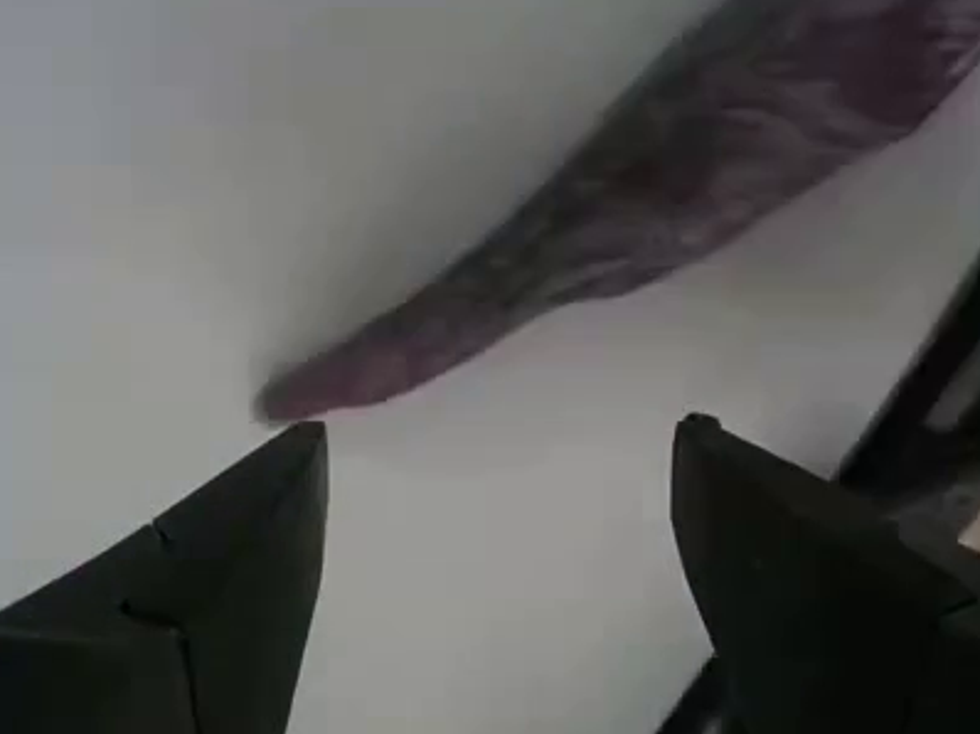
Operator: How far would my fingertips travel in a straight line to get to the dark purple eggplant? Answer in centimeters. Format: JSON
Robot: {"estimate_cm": 9.7}
